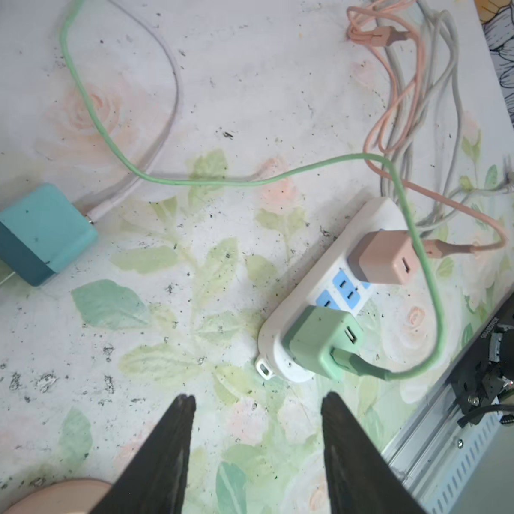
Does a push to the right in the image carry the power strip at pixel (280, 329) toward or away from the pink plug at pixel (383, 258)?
toward
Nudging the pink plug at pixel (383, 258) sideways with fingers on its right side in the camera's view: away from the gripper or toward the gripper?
toward the gripper
